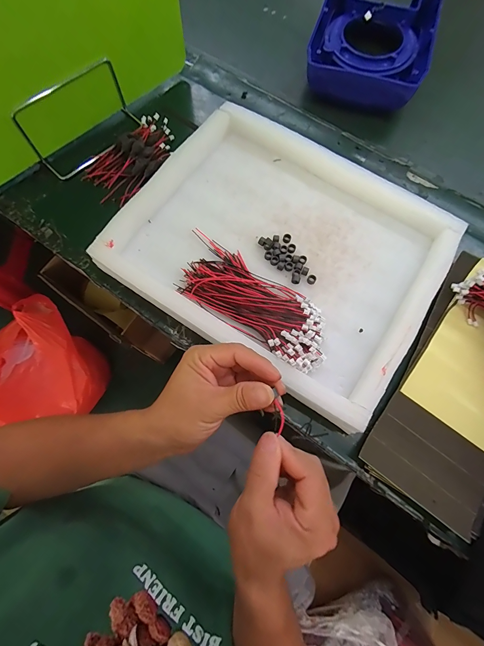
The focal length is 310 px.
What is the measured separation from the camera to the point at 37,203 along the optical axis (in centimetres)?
41.8

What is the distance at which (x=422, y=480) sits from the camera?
0.317 m

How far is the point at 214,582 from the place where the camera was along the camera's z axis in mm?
313

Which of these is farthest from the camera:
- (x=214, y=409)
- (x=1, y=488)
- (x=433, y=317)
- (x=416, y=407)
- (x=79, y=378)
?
(x=79, y=378)

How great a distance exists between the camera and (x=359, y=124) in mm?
504

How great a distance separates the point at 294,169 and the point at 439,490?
40.8cm

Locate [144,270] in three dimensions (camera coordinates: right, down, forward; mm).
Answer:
(-115, -62, 369)

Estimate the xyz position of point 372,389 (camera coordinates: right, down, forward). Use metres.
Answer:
(0.132, 0.067, 0.316)

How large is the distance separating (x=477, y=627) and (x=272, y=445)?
274mm

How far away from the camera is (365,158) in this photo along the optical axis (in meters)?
0.456

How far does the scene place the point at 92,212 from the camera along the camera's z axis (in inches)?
16.47

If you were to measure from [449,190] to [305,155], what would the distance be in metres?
0.218

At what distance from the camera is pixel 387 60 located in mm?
471

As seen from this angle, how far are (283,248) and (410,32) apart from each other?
0.424 m

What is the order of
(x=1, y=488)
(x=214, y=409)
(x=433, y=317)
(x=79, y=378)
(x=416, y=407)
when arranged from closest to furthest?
(x=214, y=409), (x=1, y=488), (x=416, y=407), (x=433, y=317), (x=79, y=378)

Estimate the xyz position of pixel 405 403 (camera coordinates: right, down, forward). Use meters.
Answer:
(0.181, 0.089, 0.346)

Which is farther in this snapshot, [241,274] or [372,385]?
[241,274]

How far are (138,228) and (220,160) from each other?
5.68 inches

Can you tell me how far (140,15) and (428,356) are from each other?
0.540m

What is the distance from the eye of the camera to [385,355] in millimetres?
328

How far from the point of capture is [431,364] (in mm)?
359

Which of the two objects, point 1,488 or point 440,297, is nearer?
point 1,488

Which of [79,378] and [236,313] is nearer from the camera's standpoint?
[236,313]
